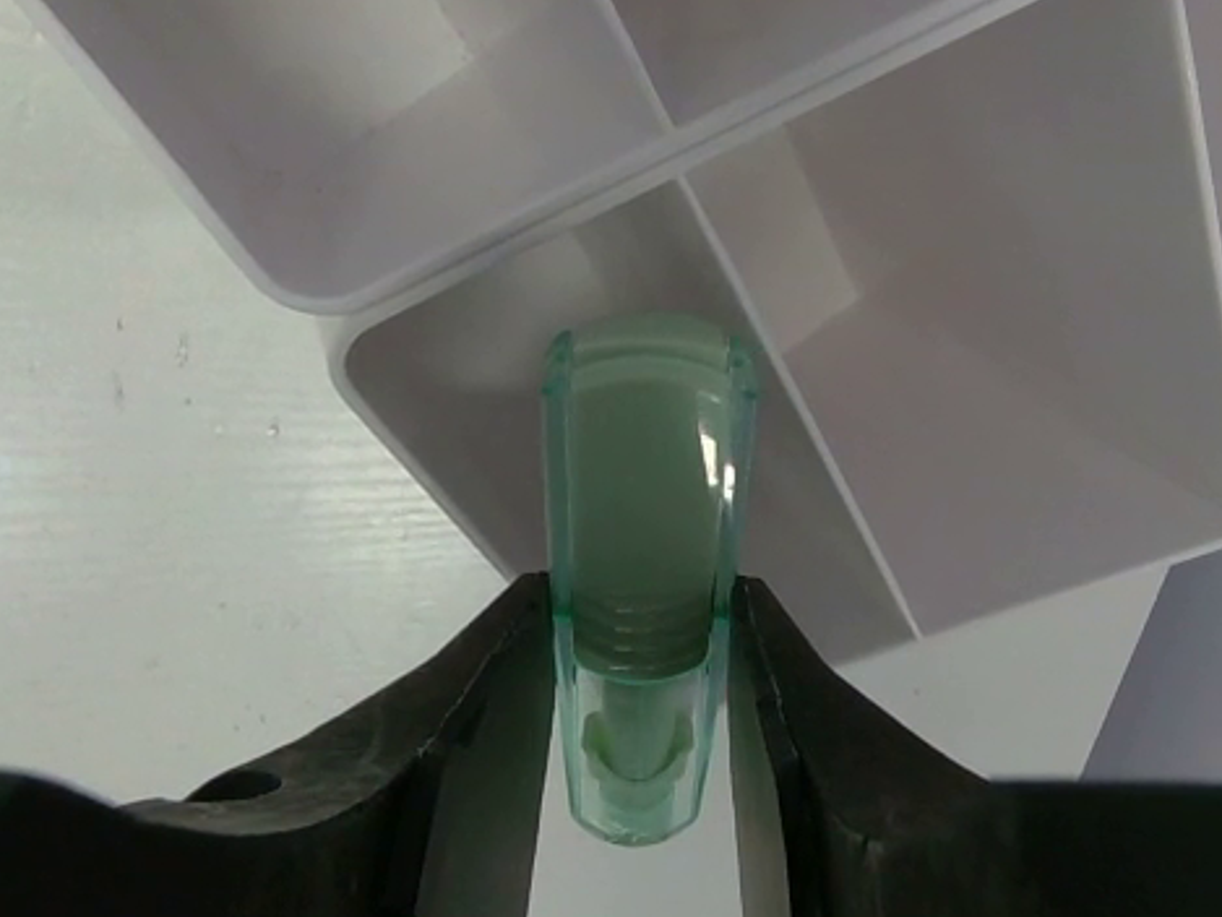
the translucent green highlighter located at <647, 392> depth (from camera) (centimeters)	13
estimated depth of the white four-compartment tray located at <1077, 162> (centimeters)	14
